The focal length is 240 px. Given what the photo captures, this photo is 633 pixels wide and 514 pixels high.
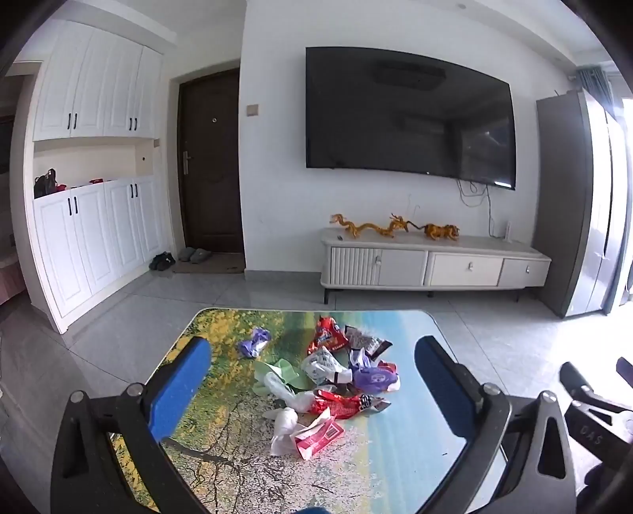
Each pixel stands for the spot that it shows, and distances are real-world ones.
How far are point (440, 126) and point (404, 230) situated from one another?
777mm

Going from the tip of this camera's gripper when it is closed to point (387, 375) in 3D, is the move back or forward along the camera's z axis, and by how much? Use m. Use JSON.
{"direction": "forward", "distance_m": 0.190}

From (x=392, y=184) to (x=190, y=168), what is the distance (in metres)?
2.021

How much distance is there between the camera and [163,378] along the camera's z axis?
71mm

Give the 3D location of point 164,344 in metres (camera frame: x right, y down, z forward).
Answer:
(-0.825, 0.435, 1.115)

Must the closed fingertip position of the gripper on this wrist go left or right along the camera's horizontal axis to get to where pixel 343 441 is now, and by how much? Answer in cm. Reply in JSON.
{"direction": "right", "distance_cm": 4.2}

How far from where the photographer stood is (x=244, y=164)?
1.558m

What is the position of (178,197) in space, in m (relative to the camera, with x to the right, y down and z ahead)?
(-1.469, -0.759, 2.287)

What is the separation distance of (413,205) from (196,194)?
2.087 m

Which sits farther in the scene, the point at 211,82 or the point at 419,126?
the point at 211,82

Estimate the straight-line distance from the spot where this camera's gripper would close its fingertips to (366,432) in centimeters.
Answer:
25.8

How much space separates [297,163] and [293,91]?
1.758ft

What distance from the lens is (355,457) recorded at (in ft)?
0.788

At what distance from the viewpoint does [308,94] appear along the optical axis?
1.264 meters

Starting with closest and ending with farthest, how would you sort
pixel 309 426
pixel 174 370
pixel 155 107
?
1. pixel 174 370
2. pixel 309 426
3. pixel 155 107

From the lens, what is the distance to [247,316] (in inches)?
22.26

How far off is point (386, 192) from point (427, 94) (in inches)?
30.77

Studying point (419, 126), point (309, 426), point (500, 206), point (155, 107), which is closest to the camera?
point (309, 426)

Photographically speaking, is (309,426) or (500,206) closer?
(309,426)

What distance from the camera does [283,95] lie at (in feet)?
4.459

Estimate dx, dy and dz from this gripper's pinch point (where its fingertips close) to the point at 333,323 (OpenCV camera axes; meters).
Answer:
(0.039, 0.074, 0.323)

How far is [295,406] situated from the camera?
1.002 ft

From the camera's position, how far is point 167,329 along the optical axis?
4.076 feet

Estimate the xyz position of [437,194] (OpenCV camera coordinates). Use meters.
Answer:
(0.861, -0.501, 1.478)

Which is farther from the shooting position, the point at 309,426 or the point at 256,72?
the point at 256,72

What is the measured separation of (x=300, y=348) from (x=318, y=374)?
0.123m

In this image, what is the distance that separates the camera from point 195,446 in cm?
23.9
